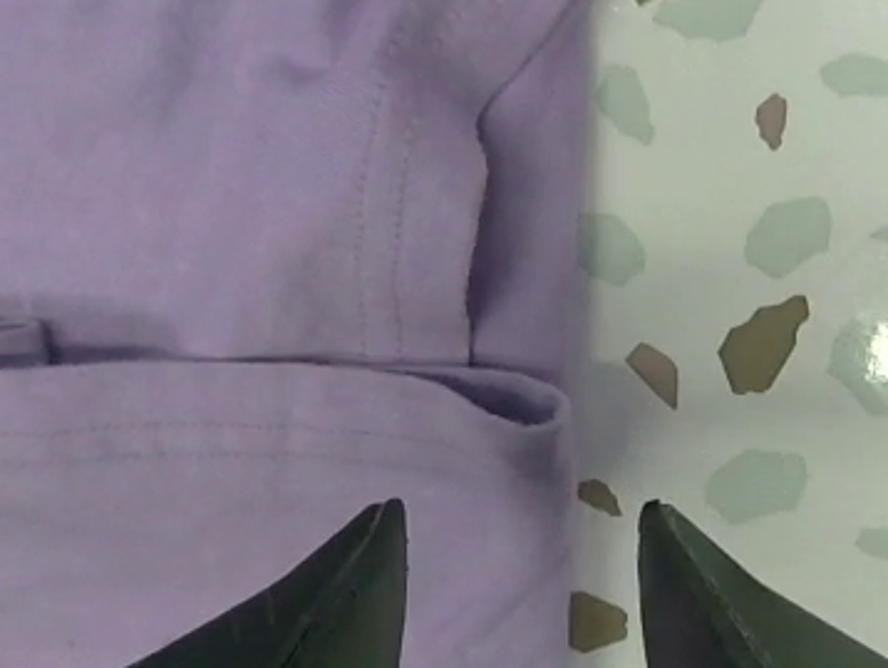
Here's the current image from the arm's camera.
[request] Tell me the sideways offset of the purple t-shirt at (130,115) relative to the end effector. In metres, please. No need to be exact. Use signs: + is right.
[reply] -0.07
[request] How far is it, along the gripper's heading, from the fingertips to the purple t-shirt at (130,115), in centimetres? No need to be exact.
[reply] 7
